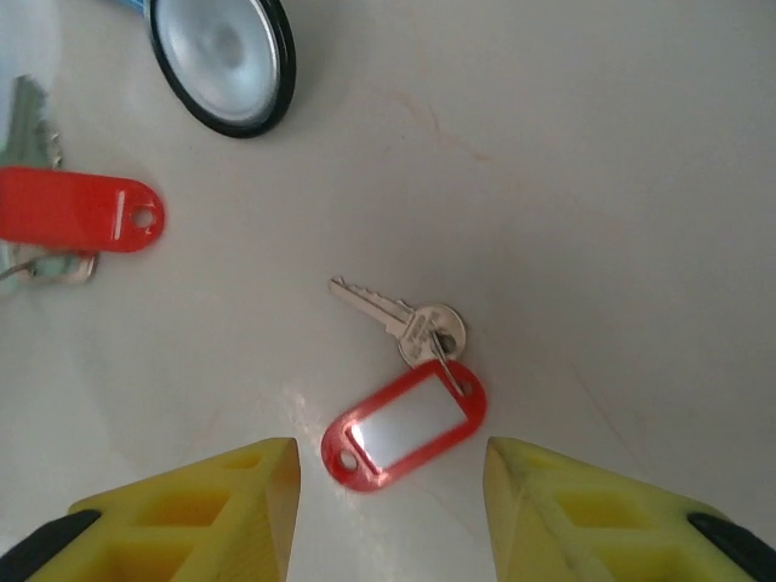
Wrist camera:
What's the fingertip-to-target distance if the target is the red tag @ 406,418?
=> Around 1.2in to the red tag @ 406,418.
